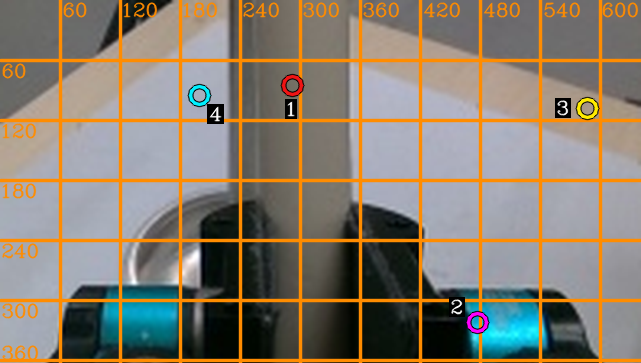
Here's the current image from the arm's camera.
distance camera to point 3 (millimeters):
640
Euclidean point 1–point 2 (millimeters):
39
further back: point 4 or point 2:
point 4
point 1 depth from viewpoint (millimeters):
97
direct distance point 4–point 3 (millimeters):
333
